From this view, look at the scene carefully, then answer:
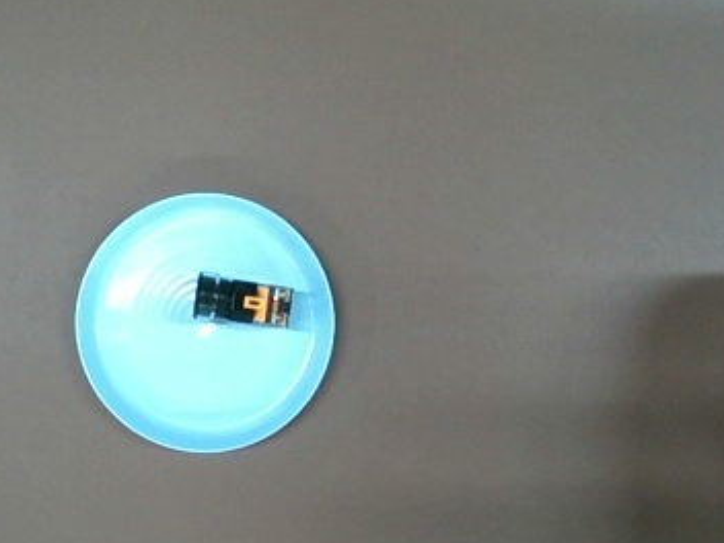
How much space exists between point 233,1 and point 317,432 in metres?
0.321

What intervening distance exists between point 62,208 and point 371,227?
8.91 inches

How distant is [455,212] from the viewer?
0.600 metres

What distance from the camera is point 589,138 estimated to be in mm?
612

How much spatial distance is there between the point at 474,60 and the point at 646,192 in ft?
0.523

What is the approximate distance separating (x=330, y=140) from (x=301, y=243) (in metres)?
0.081

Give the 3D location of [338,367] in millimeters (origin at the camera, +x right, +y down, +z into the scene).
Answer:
(-18, 71, 583)

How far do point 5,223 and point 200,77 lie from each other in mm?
179

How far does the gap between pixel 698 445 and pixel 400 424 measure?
222 millimetres

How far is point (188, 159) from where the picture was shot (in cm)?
58.6

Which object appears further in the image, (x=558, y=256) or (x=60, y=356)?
(x=558, y=256)

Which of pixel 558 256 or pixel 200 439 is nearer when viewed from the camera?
pixel 200 439

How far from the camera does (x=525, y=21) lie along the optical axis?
2.018 ft

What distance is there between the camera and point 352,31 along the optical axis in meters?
0.604

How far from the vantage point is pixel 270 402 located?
1.871 ft

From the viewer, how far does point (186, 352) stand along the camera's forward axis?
0.570 metres

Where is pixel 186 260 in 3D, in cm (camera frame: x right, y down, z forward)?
(-12.8, -0.8, 57.4)

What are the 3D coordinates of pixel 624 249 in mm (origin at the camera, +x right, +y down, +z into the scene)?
(191, -14, 608)

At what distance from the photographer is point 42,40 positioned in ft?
1.913

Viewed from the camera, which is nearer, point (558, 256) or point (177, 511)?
point (177, 511)

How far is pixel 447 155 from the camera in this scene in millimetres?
602
